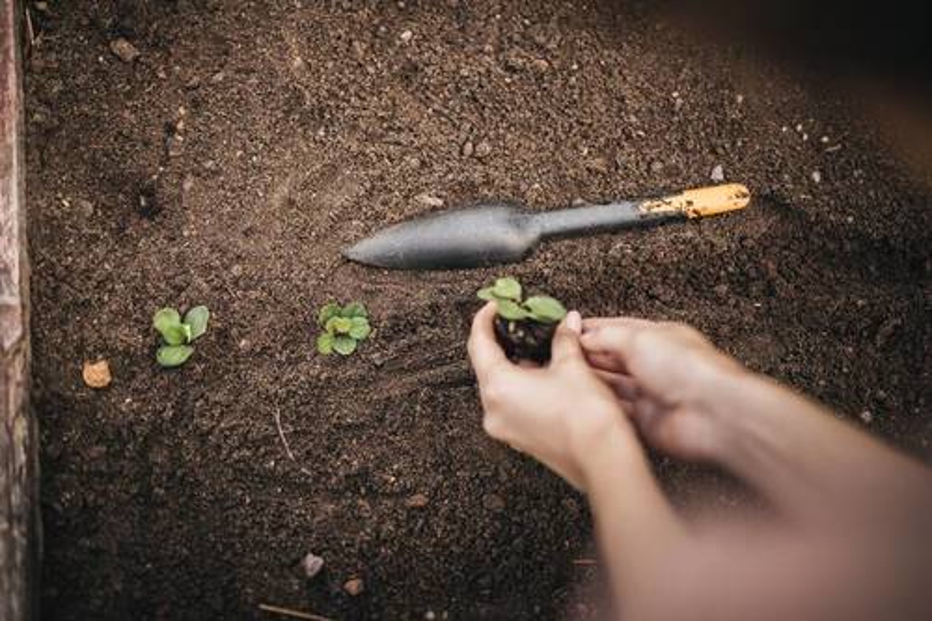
### How far is the garden trowel located at (526, 228) from me, looking through this camera in meters? Just the number.
0.817

### How far is the pointed metal blade located at (450, 241) from me, looking through this camera in meters? Just the number.
0.813

### How far is the spot at pixel (863, 165) from me, looking through this camera in meters? Just the number.
0.872

### How far is the spot at pixel (830, 230) from me, looking through this camera in meters? Just the number.
0.851

### How far is the spot at pixel (664, 30) from me, looking through this camera in meters? Just the number.
0.893

### How far is the spot at pixel (494, 170) from me, looking through this camera in meters? Just the number.
0.850

### Tell me the distance between the pointed metal blade located at (450, 241) and the garden trowel located at (526, 228). (Unit: meters) Just the number.
0.058

